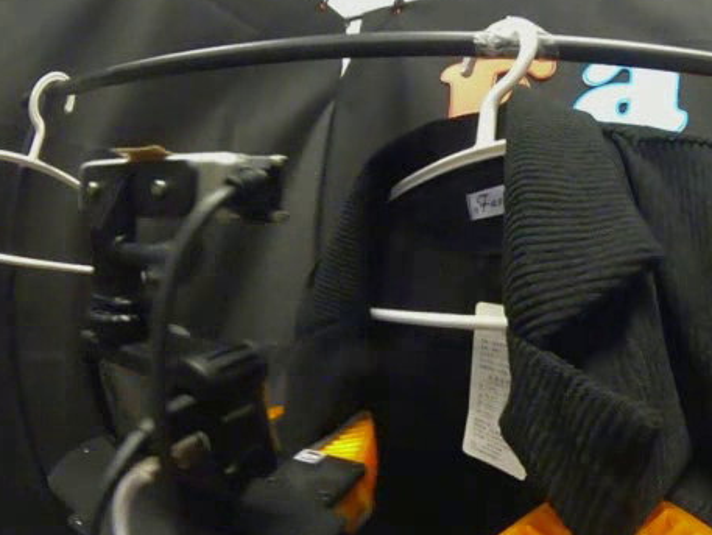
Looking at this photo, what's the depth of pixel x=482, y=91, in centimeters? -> 106.7 cm.
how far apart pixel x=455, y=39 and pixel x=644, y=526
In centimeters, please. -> 29.6 cm.
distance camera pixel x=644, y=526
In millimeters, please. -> 93 mm.
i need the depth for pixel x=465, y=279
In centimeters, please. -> 27.5 cm.
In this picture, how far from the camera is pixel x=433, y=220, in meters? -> 0.295 m.
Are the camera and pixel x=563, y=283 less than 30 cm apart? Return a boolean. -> True
